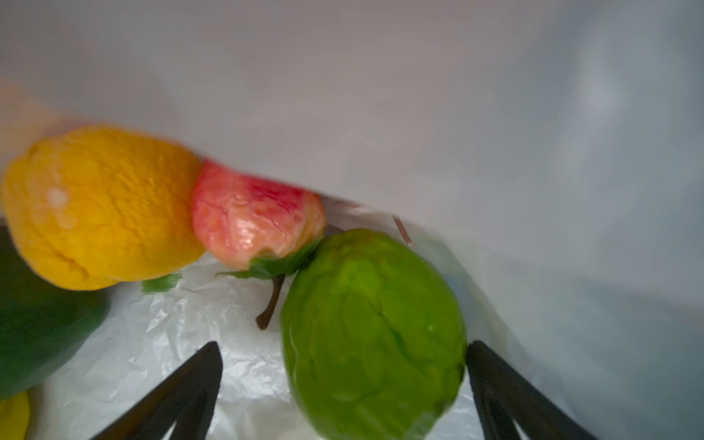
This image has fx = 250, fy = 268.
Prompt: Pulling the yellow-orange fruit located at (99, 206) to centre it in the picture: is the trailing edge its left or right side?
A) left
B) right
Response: A) left

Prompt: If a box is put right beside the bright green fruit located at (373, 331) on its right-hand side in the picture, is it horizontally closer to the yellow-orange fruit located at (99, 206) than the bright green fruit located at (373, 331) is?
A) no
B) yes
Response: A) no

